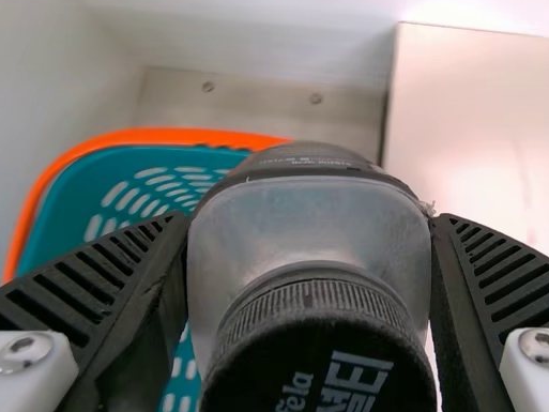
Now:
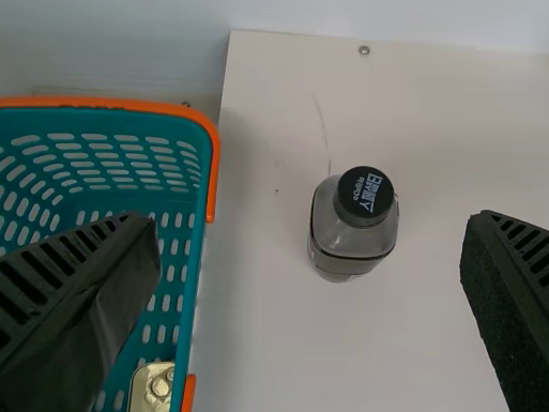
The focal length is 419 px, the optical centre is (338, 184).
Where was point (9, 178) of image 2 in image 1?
[131, 211]
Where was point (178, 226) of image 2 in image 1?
hidden
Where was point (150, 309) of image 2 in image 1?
hidden
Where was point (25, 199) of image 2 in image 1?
hidden
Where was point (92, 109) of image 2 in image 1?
[233, 151]
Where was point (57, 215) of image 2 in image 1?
hidden
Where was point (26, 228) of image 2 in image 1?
hidden
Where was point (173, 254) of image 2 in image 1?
hidden
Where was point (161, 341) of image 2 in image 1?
hidden
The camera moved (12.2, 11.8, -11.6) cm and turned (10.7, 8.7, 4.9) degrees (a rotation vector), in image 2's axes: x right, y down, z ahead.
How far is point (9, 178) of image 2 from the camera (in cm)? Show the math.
Match in image 1: (131, 211)
Lens distortion: small
Corrected for the turn = (131, 211) rotated by (-10.7, -8.7, -4.9) degrees = (42, 321)
Shift in y = 321 - 178 = 143 px
Pixels from centre = 321 - 184 = 137 px
Depth = (focal length × move down - pixels from centre × move ahead) / shift = (419 × 11.8 - 137 × (-11.6)) / 143 = (4944.2 - (-1589.2)) / 143 = 6533.4 / 143 = 45.7 cm
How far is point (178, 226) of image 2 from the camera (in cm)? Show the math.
Match in image 1: hidden, so can't triangulate
Depth ≈ 56.2 cm
